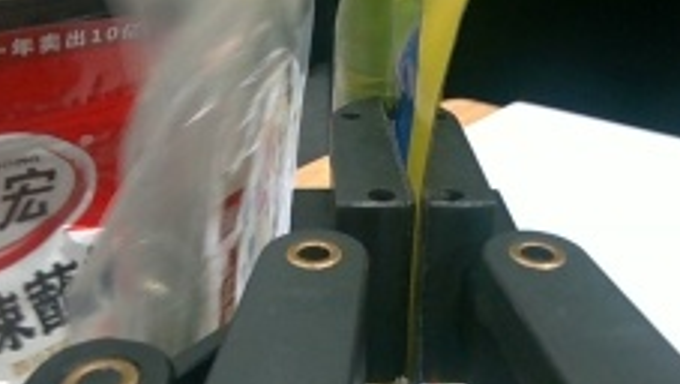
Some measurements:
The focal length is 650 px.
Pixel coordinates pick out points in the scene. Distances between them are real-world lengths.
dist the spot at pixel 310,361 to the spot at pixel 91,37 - 21 cm.
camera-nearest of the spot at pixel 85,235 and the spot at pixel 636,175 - The spot at pixel 85,235.
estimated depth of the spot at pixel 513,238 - 8 cm.
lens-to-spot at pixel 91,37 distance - 24 cm.
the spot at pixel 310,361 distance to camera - 6 cm.
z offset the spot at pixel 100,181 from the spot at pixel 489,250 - 20 cm.
